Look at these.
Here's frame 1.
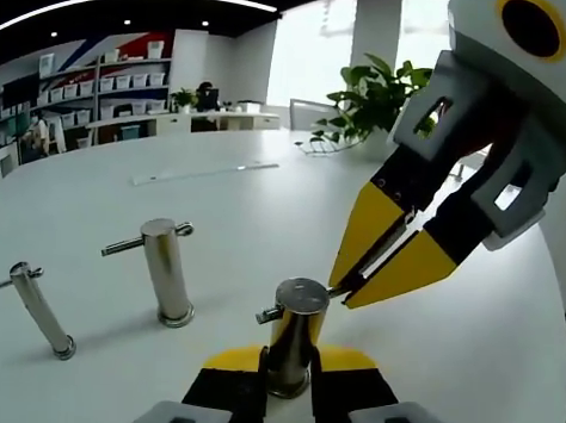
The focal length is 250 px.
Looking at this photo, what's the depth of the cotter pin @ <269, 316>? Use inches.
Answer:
3.4 inches.
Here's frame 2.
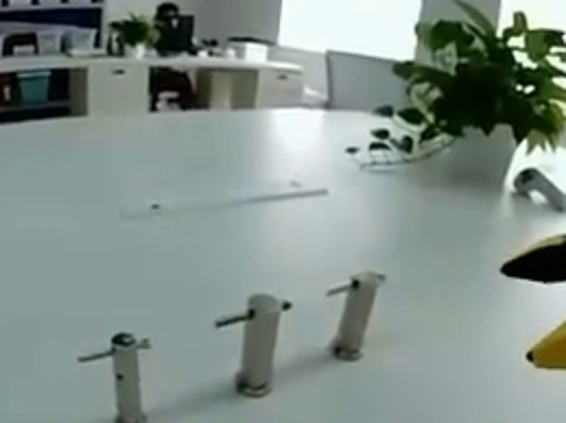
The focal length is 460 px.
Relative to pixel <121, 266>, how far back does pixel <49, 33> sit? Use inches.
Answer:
154.4 inches.
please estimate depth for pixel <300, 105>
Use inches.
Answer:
141.2 inches.
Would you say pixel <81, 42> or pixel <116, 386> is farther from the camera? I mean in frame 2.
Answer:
Pixel <81, 42>.
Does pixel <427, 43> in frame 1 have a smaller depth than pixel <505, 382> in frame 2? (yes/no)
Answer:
No.
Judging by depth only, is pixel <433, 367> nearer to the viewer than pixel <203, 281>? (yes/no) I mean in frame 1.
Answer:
Yes.
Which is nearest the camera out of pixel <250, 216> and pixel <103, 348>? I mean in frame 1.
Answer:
Pixel <103, 348>.
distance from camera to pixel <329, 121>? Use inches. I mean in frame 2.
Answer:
50.7 inches.
